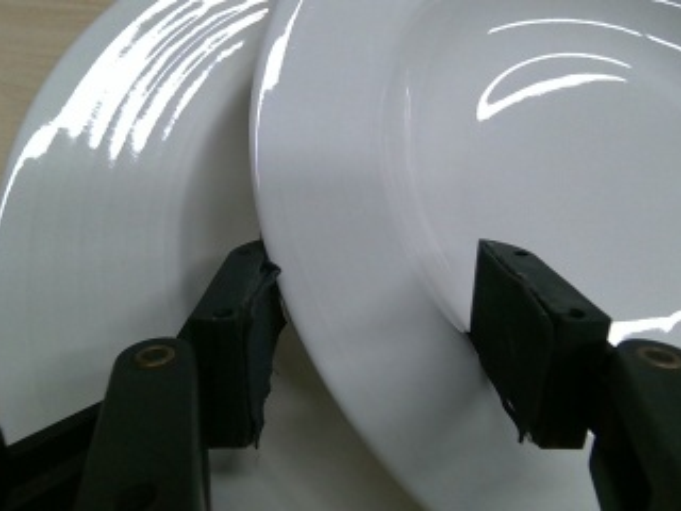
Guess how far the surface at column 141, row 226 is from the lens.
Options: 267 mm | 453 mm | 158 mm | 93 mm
93 mm
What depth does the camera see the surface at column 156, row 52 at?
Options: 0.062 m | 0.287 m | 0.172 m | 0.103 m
0.103 m
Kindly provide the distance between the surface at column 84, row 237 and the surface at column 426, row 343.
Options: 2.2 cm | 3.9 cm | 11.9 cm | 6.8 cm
6.8 cm
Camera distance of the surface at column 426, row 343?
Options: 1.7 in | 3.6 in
3.6 in
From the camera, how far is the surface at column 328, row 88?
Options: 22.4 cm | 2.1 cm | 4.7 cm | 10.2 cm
10.2 cm
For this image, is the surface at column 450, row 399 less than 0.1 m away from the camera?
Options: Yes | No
Yes
